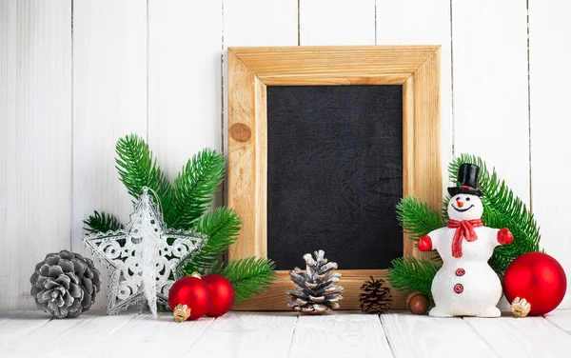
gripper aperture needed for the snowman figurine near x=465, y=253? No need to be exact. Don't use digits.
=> nine centimetres
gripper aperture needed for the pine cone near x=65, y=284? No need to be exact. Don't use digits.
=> seven centimetres
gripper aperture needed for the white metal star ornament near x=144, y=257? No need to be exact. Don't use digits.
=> twelve centimetres
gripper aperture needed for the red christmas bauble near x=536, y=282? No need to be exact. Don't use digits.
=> six centimetres
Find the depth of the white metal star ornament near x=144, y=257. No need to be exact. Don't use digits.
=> one hundred eight centimetres
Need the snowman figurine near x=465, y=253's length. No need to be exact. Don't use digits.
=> fifteen centimetres
